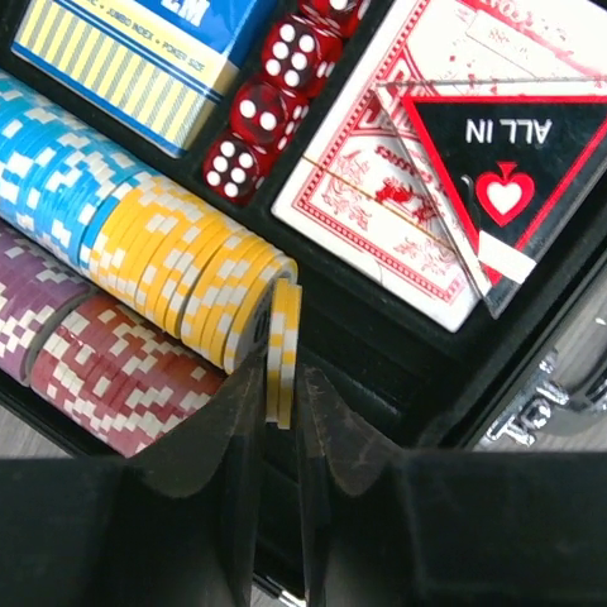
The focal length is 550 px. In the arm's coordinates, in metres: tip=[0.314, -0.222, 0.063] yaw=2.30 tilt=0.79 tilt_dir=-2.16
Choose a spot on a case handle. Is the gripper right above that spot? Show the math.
Case handle: at (549, 410)
Where the gripper would land: (275, 372)
Offset right in the image: about 0.074 m
Offset up in the image: about -0.011 m
Image right, in the arm's axes = (cos(yaw), sin(yaw)) = (cos(2.30), sin(2.30)) = (-0.666, 0.746)
Image up, in the arm's axes = (-sin(yaw), cos(yaw)) = (-0.746, -0.666)
Move = offset right * image right + offset up * image up = 0.074 * (-0.666, 0.746) + (-0.011) * (-0.746, -0.666) = (-0.041, 0.063) m
Target = tip + move = (0.314, -0.222) + (-0.041, 0.063) = (0.273, -0.159) m
Length of the move = sqrt((-0.041)^2 + 0.063^2) = 0.075 m
Lined up (within 0.02 m)? 0.075 >= 0.02, so no
